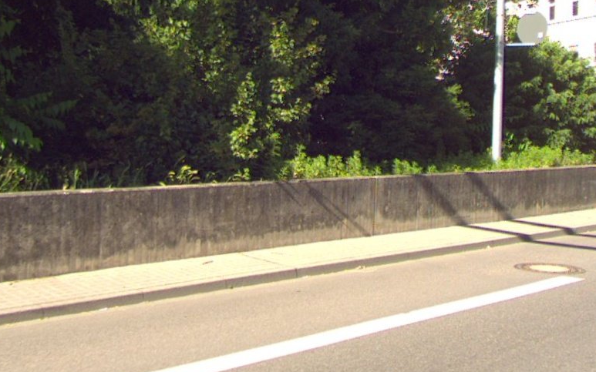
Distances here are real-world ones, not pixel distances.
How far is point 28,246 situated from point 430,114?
8369 millimetres

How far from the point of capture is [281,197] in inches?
375

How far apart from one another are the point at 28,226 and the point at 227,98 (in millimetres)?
3943

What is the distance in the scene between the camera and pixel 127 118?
9742 mm

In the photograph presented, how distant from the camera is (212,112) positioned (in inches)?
388

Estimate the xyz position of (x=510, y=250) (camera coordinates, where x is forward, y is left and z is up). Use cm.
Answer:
(1051, -275, -81)

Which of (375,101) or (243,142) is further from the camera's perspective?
(375,101)

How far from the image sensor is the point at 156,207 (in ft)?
26.7

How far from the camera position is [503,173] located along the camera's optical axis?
13.2 meters

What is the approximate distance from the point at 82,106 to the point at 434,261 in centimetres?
475

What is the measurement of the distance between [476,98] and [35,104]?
9.67 metres

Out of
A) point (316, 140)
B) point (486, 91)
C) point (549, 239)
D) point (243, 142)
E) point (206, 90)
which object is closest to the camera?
point (243, 142)

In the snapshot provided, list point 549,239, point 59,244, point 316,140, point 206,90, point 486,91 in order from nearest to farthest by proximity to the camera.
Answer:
point 59,244 → point 206,90 → point 549,239 → point 316,140 → point 486,91

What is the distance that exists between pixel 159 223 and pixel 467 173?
5957 millimetres

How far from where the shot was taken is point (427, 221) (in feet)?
38.5

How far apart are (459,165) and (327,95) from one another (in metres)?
2.59

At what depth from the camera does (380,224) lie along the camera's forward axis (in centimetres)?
1093

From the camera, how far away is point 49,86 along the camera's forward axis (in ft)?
30.7

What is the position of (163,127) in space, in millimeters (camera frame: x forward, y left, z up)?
(9305, 1667, 692)

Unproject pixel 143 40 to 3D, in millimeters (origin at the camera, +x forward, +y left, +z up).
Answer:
(10055, 2079, 1881)

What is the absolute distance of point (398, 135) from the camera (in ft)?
43.7

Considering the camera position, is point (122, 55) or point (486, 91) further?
point (486, 91)
